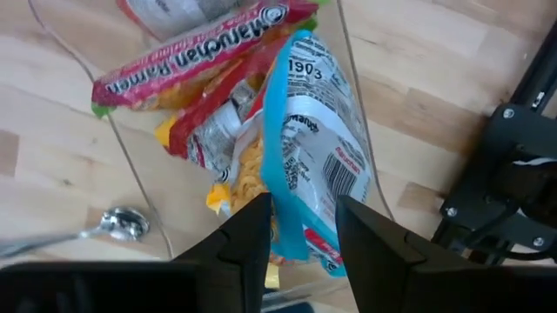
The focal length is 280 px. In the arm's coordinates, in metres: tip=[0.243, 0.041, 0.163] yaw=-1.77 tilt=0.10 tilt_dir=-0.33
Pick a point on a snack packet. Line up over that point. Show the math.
Snack packet: at (300, 157)
Going straight down, the gripper lands at: (286, 130)
Error right in the image ≈ 0.000 m
Error up in the image ≈ 0.015 m, ignoring height (the point only appears below the landing spot because of the viewpoint)
Image right, in the arm's axes = (cos(yaw), sin(yaw)) = (cos(-1.77), sin(-1.77)) = (-0.198, -0.980)
Image up, in the arm's axes = (-sin(yaw), cos(yaw)) = (0.980, -0.198)
Move = error right × image right + error up × image up = 0.000 × (-0.198, -0.980) + 0.015 × (0.980, -0.198) = (0.015, -0.003) m
Goal = tip + move = (0.243, 0.041) + (0.015, -0.003) = (0.258, 0.038) m
Length of the move = √(0.015² + (-0.003)²) = 0.015 m
Already lined up (within 0.02 m)? 0.015 < 0.02, so yes
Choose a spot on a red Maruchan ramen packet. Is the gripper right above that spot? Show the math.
Red Maruchan ramen packet: at (163, 79)
Going straight down, the gripper lands at: (286, 130)
Error right in the image ≈ -0.074 m
Error up in the image ≈ 0.047 m
Image right, in the arm's axes = (cos(yaw), sin(yaw)) = (cos(-1.77), sin(-1.77)) = (-0.198, -0.980)
Image up, in the arm's axes = (-sin(yaw), cos(yaw)) = (0.980, -0.198)
Move = error right × image right + error up × image up = -0.074 × (-0.198, -0.980) + 0.047 × (0.980, -0.198) = (0.061, 0.063) m
Goal = tip + move = (0.243, 0.041) + (0.061, 0.063) = (0.304, 0.104) m
Length of the move = √(0.061² + 0.063²) = 0.088 m
Lined up (within 0.02 m)? 0.088 ≥ 0.02, so no
